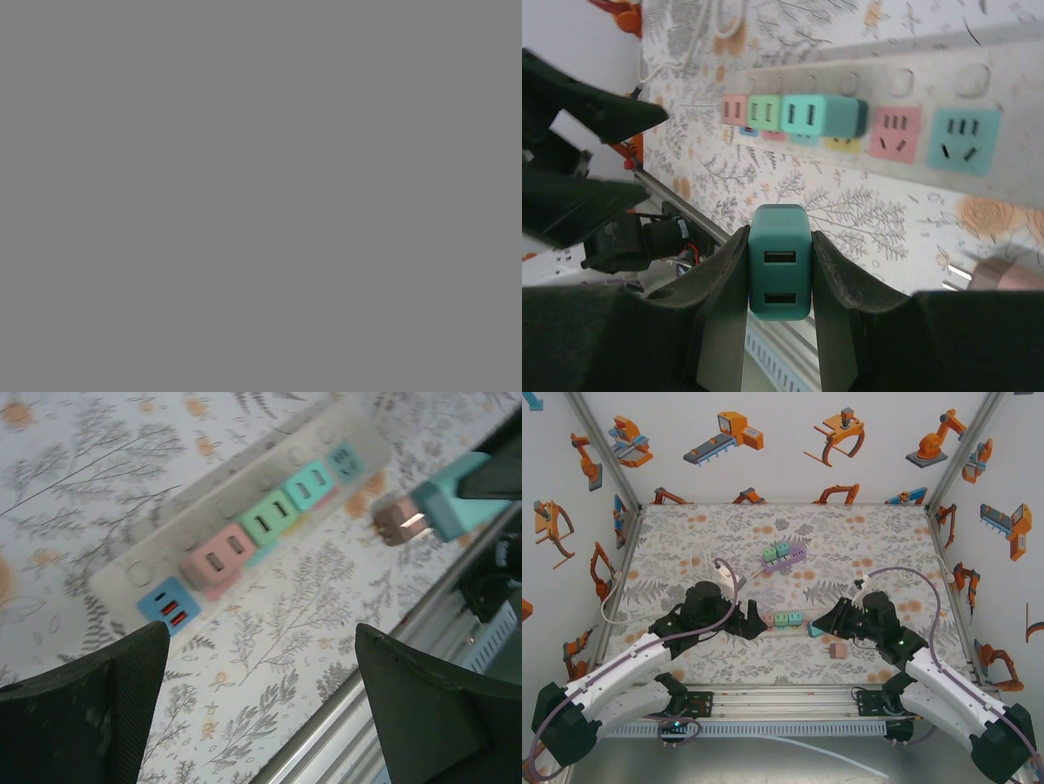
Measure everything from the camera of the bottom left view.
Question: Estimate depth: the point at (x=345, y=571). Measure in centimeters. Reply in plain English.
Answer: The point at (x=345, y=571) sits 33.0 cm from the camera.

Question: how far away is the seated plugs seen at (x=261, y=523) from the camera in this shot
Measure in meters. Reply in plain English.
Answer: In camera coordinates, the seated plugs seen at (x=261, y=523) has a depth of 0.213 m.

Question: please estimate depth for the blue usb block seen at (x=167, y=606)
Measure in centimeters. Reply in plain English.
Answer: The distance between the lens and the blue usb block seen at (x=167, y=606) is 22.8 cm.

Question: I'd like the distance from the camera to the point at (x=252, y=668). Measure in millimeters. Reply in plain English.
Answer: The distance from the camera to the point at (x=252, y=668) is 284 mm.

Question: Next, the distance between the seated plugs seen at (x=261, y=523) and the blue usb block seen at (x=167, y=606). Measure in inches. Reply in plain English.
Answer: The distance of the seated plugs seen at (x=261, y=523) from the blue usb block seen at (x=167, y=606) is about 3.5 in.

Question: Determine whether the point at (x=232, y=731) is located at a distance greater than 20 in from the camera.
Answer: No

